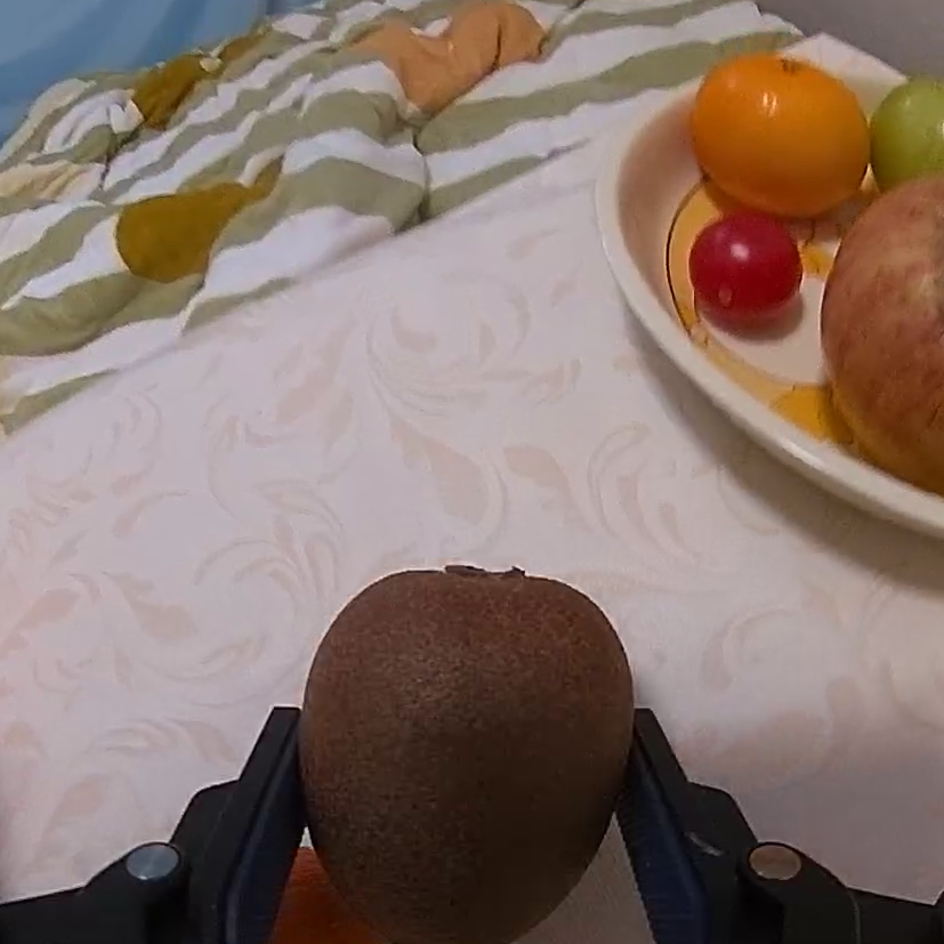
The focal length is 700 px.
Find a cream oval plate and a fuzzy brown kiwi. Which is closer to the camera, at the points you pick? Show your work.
Cream oval plate: at (640, 274), depth ≈ 15.7 cm
Fuzzy brown kiwi: at (466, 765), depth ≈ 8.8 cm
Depths: 8.8 < 15.7
Closer: fuzzy brown kiwi
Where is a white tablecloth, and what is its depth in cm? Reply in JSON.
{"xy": [344, 479], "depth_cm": 18.7}
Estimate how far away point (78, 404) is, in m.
0.231
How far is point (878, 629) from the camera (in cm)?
13.9
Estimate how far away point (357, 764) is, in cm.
9.2
